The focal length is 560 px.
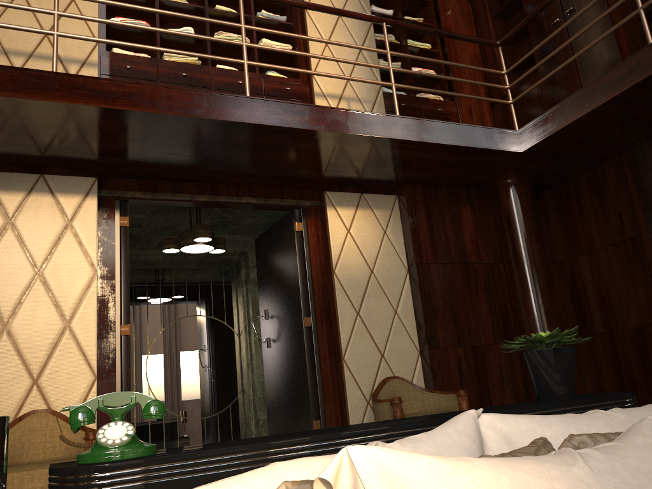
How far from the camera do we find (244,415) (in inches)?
206

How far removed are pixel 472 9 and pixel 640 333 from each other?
10.5 feet

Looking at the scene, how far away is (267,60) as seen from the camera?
4.45 metres

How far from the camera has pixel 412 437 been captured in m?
1.08

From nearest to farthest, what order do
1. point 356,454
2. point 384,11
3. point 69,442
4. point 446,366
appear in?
point 356,454, point 69,442, point 446,366, point 384,11

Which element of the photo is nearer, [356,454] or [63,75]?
[356,454]

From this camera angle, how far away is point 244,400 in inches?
206

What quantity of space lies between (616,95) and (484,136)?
82 cm

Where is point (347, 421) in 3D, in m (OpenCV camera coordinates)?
(0.14, 1.13, 3.63)

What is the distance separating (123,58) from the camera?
147 inches

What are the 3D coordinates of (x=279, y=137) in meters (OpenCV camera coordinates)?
(-0.27, -0.62, 3.25)

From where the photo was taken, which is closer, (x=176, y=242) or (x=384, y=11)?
(x=176, y=242)

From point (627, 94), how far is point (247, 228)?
10.6ft

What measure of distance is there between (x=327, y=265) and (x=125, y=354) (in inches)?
56.4

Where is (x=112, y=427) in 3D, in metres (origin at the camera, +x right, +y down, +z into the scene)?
(-0.42, 0.36, 1.12)

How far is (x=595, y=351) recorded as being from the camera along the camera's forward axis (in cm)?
423

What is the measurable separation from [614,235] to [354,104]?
2.14 meters

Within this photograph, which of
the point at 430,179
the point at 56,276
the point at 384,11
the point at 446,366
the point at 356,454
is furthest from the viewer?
the point at 384,11

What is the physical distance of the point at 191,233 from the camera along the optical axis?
4312mm

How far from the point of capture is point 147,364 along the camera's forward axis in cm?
502

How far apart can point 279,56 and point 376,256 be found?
5.77 ft

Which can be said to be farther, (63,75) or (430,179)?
(430,179)

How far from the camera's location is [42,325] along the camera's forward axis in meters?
3.04
